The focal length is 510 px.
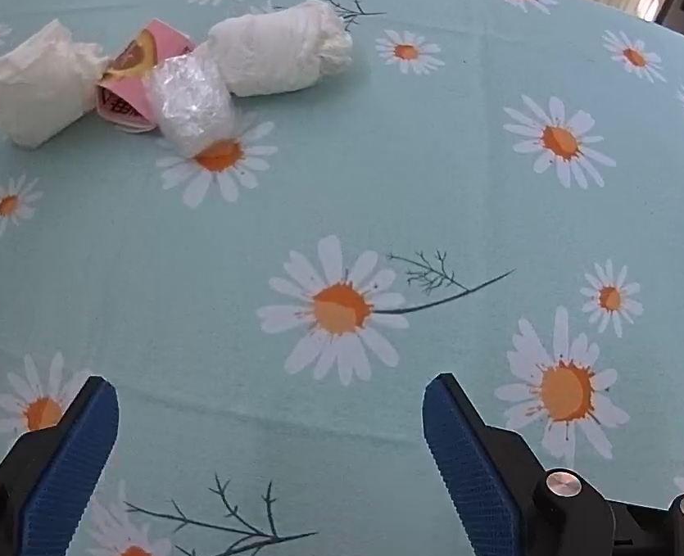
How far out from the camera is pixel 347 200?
0.229m

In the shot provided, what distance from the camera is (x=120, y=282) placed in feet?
0.675

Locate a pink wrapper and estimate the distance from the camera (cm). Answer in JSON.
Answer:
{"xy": [139, 73], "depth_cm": 22.5}

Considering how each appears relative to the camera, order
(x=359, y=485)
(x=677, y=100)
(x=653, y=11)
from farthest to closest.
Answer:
1. (x=653, y=11)
2. (x=677, y=100)
3. (x=359, y=485)

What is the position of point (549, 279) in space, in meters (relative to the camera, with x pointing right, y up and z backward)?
(0.096, -0.002, -0.219)

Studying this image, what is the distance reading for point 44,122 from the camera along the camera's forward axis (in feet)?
0.697

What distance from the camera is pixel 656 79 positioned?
11.38 inches

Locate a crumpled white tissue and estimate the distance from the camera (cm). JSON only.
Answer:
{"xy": [29, 82], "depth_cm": 18.4}

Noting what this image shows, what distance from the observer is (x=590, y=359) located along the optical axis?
0.670 ft

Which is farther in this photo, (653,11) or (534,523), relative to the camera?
(653,11)

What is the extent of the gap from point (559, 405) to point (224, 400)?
138 mm

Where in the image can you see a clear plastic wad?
(188, 106)

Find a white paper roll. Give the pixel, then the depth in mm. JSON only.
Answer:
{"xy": [283, 44], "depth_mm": 223}

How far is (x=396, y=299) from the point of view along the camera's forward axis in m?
0.211

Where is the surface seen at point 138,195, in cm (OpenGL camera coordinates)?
(-9.7, 4.0, -22.5)

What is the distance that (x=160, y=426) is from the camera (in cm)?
18.2

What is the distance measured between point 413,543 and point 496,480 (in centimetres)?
10.6

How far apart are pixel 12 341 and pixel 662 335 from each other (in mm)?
305

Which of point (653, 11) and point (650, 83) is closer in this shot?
point (650, 83)

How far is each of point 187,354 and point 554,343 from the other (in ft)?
0.511

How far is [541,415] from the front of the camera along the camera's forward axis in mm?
193
